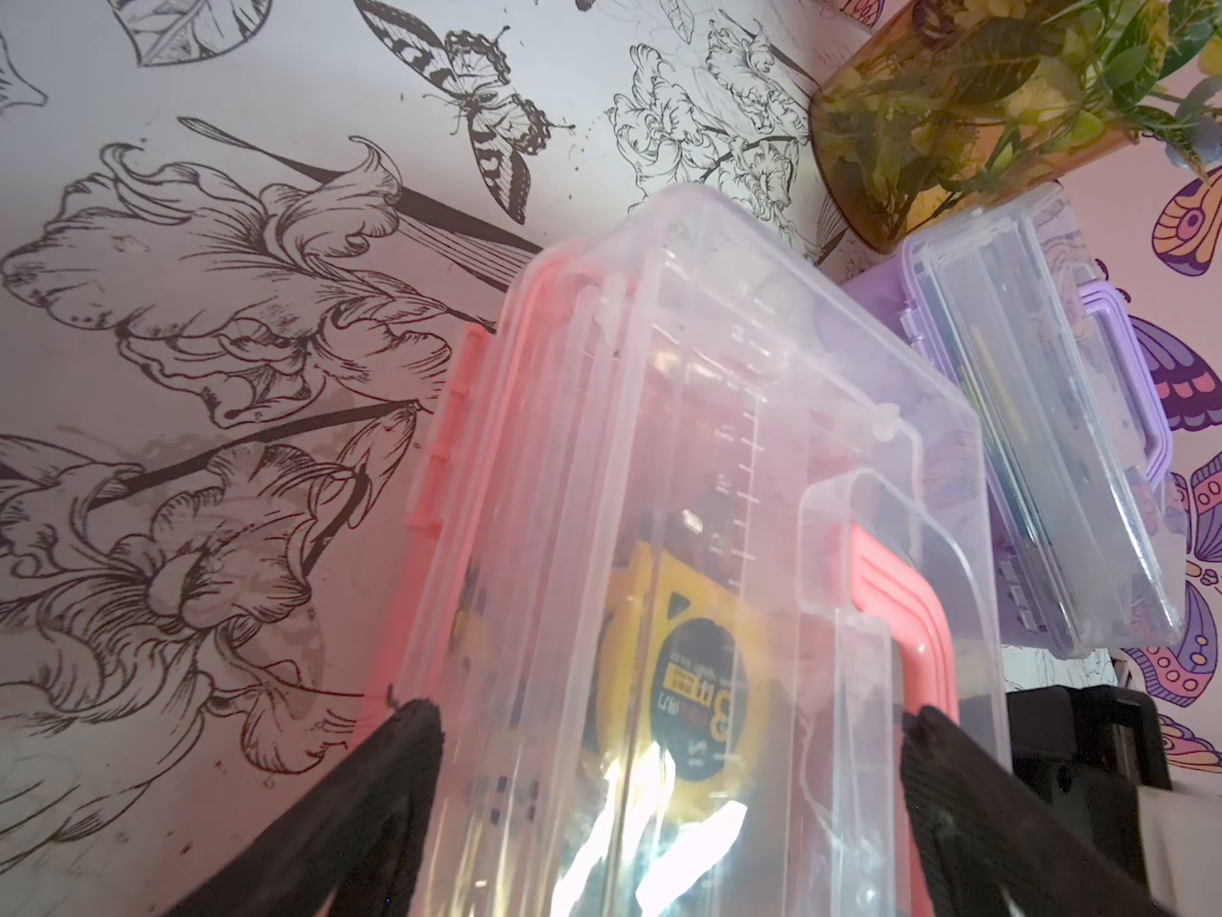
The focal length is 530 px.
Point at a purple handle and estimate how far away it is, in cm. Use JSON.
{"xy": [1103, 302], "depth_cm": 32.8}
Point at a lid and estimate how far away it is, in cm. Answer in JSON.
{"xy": [1013, 319], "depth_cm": 29.9}
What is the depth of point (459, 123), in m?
0.221
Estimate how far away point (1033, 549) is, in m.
0.312
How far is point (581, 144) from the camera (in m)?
0.262
